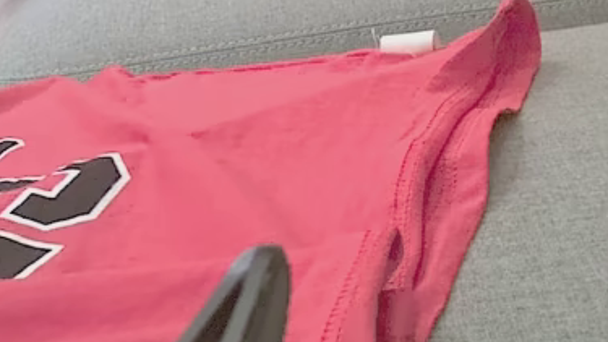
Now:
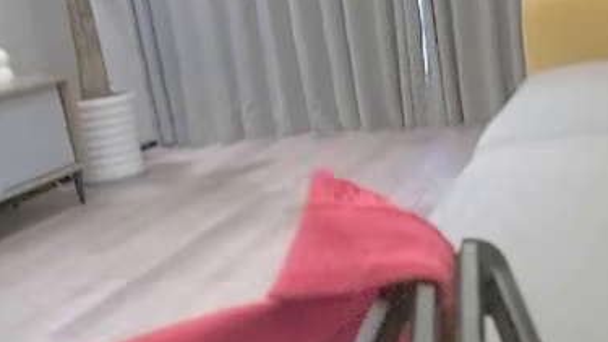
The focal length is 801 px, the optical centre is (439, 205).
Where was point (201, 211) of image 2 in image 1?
out of view
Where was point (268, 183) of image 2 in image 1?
out of view
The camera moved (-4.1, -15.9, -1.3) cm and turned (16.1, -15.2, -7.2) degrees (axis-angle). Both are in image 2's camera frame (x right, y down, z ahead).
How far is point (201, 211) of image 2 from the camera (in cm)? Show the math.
Match in image 1: out of view, so can't triangulate
Depth by eye ≈ 276.4 cm
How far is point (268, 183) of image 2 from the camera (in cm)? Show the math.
Match in image 1: out of view, so can't triangulate
Depth by eye ≈ 304.2 cm
